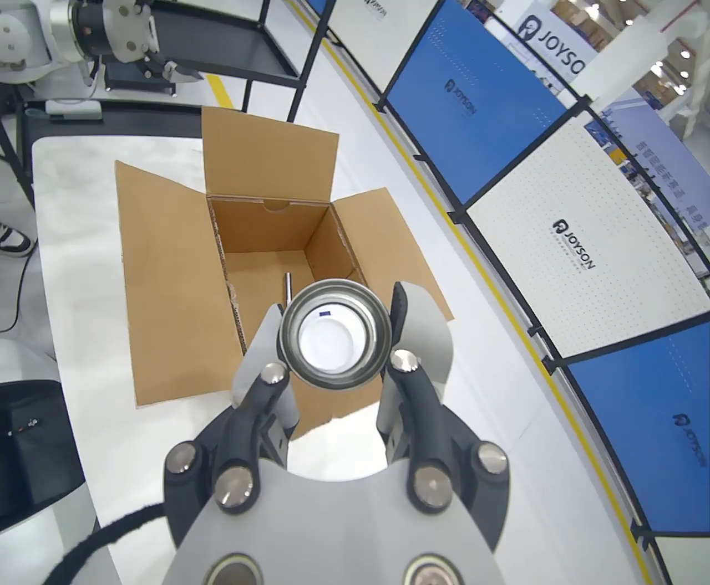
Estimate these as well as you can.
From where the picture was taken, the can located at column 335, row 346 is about 95 mm away.
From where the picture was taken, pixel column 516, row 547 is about 1241 mm away.
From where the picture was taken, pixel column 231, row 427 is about 70 mm away.
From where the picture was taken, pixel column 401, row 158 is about 2322 mm away.
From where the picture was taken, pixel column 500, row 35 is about 1701 mm away.
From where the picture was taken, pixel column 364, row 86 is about 2657 mm away.
